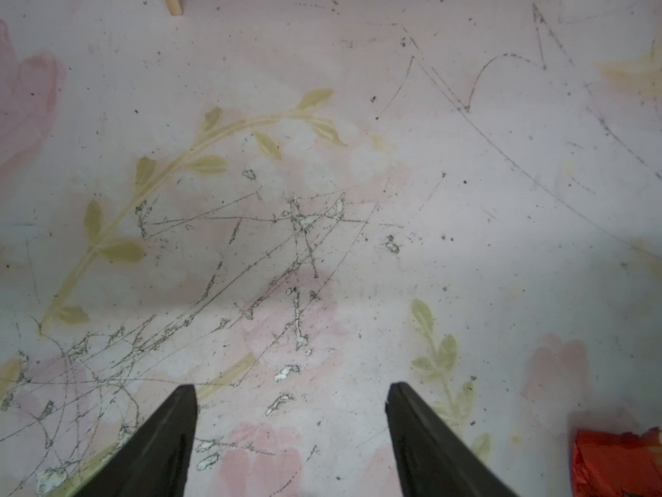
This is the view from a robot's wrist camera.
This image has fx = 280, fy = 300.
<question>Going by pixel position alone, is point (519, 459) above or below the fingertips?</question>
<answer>below</answer>
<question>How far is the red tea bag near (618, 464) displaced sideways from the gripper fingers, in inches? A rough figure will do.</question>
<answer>right 8</answer>
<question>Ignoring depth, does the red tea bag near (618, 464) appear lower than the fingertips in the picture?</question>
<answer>yes</answer>
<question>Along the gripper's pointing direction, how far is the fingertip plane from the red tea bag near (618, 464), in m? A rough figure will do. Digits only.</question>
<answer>0.04</answer>
